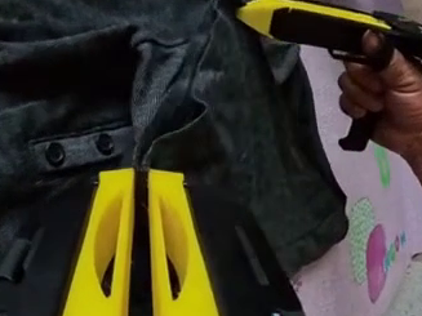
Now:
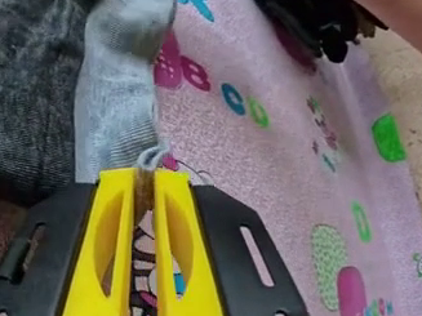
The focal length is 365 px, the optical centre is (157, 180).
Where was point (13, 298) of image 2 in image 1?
on the gripper
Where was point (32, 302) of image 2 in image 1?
on the gripper
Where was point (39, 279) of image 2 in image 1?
on the gripper
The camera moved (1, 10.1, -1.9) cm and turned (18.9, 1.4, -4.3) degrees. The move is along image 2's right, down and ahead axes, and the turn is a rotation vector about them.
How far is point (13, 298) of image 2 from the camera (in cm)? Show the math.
In image 1: it moves with the camera, so can't triangulate
Estimated depth: about 7.7 cm
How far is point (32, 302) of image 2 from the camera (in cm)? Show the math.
In image 1: it moves with the camera, so can't triangulate
Estimated depth: about 7.6 cm
